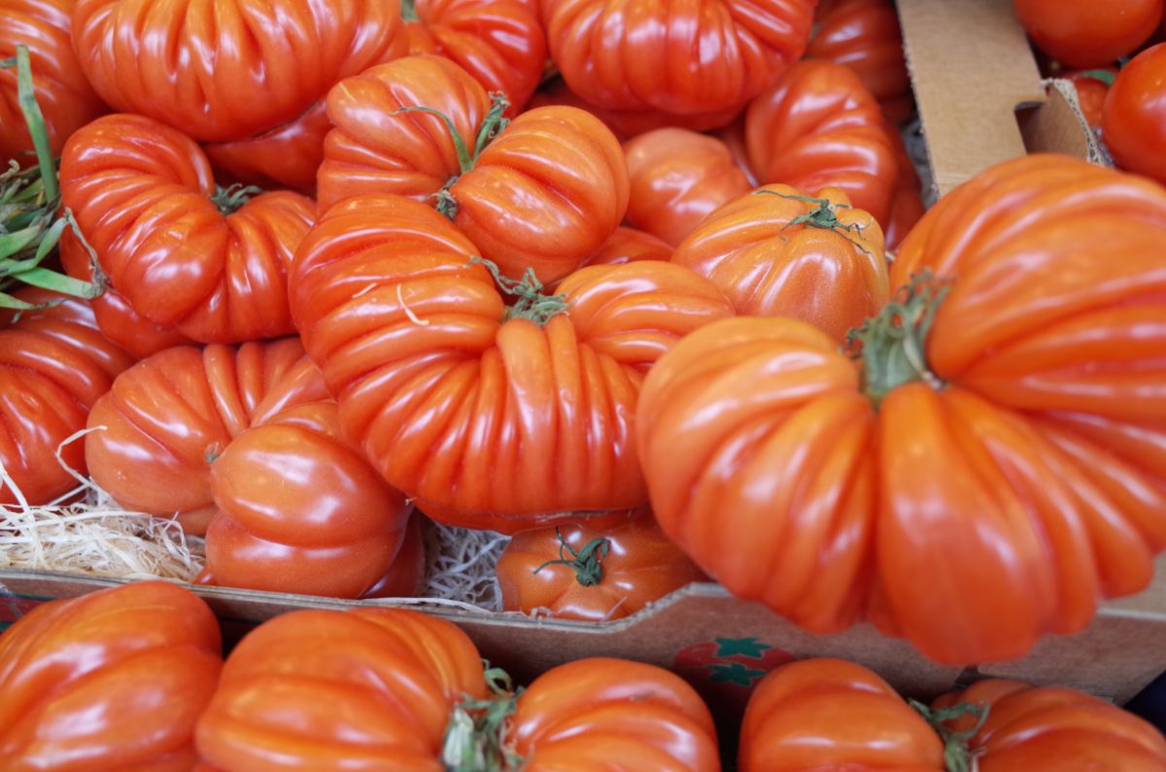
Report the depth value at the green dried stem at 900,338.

About 326 mm.

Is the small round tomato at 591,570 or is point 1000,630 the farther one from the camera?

The small round tomato at 591,570, by depth.

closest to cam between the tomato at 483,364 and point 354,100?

The tomato at 483,364, I think.

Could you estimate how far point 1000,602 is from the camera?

About 305 mm.

